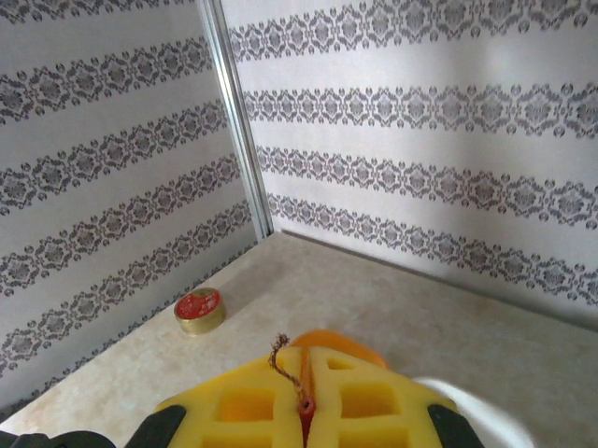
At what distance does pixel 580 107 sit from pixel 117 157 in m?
0.769

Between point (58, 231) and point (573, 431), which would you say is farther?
point (58, 231)

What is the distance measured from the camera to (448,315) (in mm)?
653

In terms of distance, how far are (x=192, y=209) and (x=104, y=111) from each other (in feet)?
0.938

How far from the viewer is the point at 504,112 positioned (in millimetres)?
533

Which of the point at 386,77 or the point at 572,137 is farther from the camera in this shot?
the point at 386,77

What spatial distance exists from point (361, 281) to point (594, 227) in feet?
1.325

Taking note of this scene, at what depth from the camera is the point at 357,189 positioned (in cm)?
78.5

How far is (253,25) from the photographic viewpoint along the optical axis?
754 millimetres

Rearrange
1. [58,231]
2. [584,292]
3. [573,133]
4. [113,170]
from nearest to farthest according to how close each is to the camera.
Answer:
[573,133] → [584,292] → [58,231] → [113,170]

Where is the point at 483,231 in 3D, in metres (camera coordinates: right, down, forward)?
(0.322, 0.005, 0.639)

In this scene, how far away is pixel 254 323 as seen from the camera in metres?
0.721

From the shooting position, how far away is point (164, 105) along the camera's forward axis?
30.36 inches

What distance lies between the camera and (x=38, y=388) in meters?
0.708

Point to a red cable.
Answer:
[306,402]

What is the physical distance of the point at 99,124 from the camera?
68.7 centimetres

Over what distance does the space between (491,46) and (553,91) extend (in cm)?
10.4

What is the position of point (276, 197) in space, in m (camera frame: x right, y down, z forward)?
(-0.062, -0.081, 0.982)
